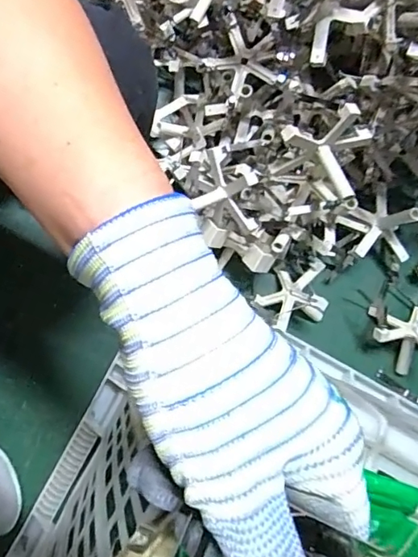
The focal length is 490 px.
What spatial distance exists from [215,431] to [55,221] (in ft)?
0.32

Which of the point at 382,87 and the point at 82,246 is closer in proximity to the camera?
the point at 82,246

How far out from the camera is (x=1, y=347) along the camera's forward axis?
0.67m

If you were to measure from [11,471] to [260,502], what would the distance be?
587 mm

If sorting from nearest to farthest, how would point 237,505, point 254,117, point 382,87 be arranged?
point 237,505, point 382,87, point 254,117

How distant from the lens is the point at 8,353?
2.209 ft

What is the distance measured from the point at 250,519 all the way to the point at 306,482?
25mm

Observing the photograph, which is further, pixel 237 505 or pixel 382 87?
pixel 382 87

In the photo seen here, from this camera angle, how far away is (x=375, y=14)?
0.50 meters

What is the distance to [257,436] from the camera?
0.17 m

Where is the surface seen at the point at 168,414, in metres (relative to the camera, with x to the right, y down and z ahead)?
(-0.015, 0.043, 0.165)

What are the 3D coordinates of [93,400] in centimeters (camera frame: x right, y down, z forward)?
(-16.4, 16.2, 67.1)

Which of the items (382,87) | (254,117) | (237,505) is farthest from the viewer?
(254,117)

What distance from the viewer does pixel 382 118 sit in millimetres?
596

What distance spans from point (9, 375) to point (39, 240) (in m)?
0.19

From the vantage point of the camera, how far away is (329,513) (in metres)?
0.18

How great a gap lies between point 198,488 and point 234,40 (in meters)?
0.55

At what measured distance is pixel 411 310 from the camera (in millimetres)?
752

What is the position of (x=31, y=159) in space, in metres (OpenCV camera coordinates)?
(-0.071, -0.047, 0.181)

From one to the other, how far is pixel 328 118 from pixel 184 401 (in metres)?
0.54

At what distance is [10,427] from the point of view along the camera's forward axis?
0.65m

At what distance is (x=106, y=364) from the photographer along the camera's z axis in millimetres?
684
